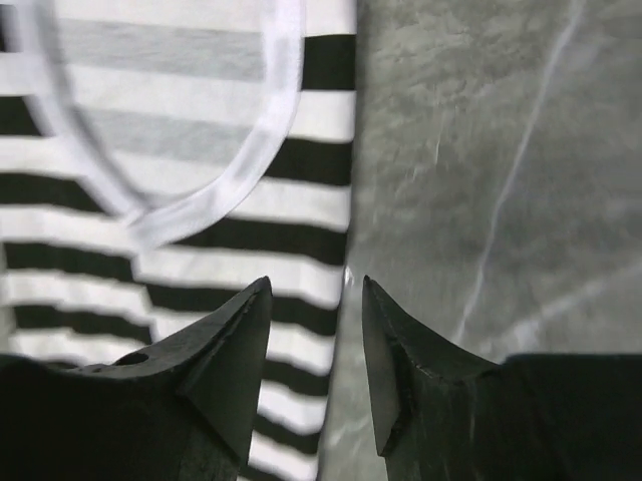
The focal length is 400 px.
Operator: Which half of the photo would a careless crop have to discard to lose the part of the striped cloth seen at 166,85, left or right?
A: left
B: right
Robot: A
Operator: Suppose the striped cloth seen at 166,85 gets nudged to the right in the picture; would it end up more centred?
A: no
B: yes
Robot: B
